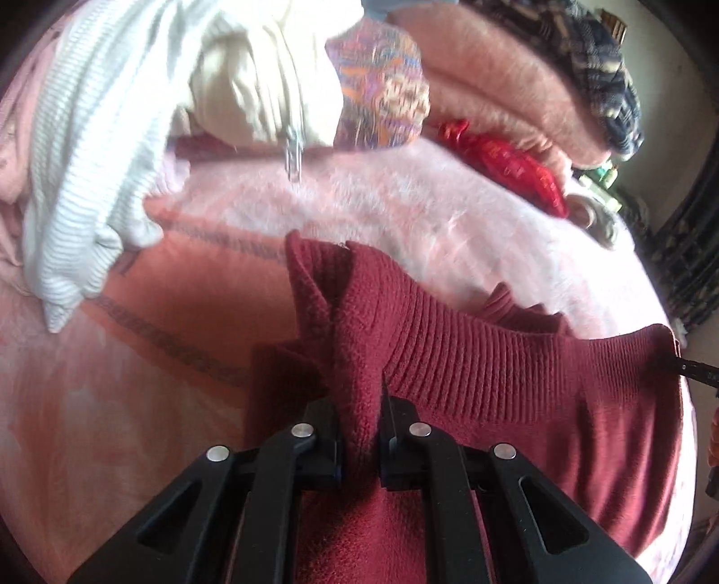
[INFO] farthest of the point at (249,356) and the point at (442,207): point at (442,207)
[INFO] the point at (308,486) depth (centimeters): 6.4
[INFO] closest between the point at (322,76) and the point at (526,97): point at (322,76)
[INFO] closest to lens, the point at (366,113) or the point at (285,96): point at (285,96)
